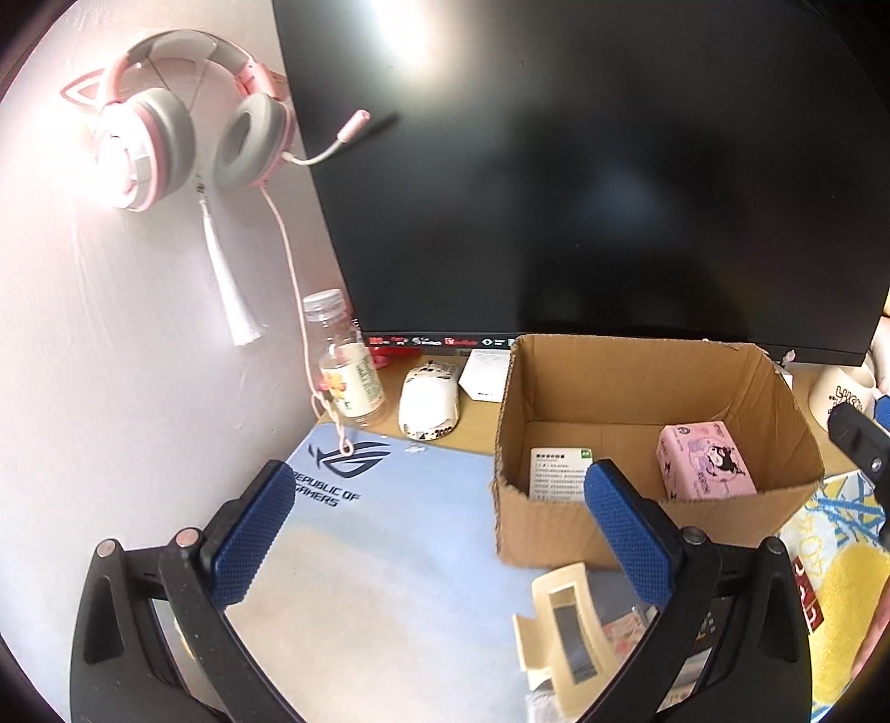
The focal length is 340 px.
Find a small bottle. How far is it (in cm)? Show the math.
Pixel: (338, 350)
Edge pixels: (318, 369), (366, 347)
Size in the image = sqrt((366 - 318)^2 + (369 - 347)^2) = 53 px
Physical size ≈ 5.5 cm
Distance from the camera = focal length * physical size / size in the image = 340 * 5.5 / 53 = 35.3 cm
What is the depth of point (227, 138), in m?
0.23
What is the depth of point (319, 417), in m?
0.40
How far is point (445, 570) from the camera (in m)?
0.22
